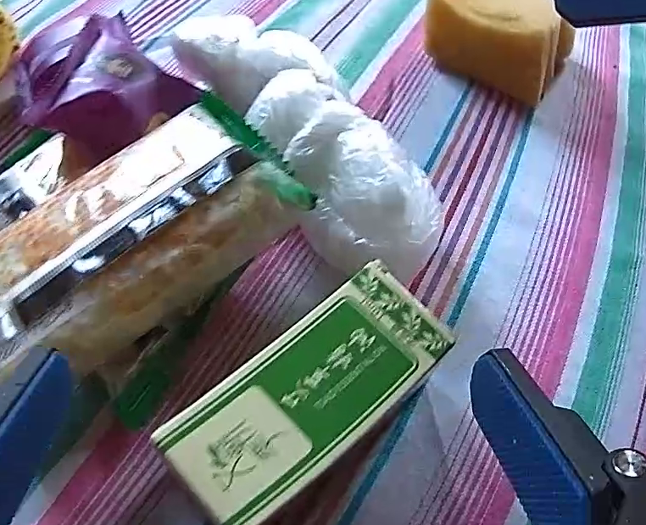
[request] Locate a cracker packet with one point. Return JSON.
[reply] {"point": [112, 252]}
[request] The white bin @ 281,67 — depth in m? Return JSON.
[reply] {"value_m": null}
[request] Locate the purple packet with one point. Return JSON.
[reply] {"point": [96, 82]}
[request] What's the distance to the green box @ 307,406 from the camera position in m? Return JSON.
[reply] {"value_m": 0.114}
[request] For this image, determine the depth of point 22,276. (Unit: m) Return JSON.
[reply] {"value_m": 0.121}
